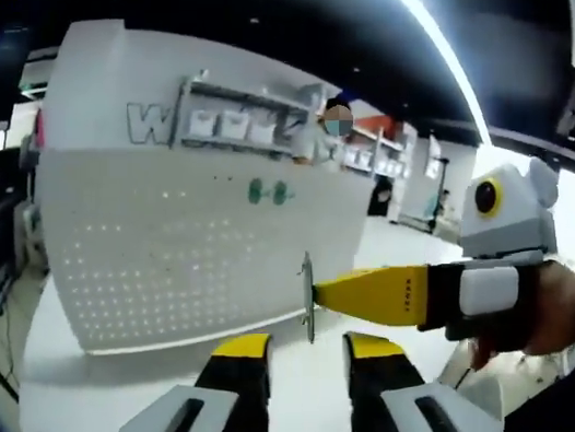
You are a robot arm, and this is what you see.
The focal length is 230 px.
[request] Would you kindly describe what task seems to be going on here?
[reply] A yellow-tipped gripper seems to be handling a thin grey object in front of a perforated board.
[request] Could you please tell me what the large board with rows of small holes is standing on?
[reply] On a white table
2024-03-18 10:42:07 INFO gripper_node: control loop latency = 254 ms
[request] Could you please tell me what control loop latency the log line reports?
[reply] The log line reports a control loop latency of 254 ms.
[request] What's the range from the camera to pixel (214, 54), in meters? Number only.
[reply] 2.29
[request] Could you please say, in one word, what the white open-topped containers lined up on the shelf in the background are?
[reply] Bins
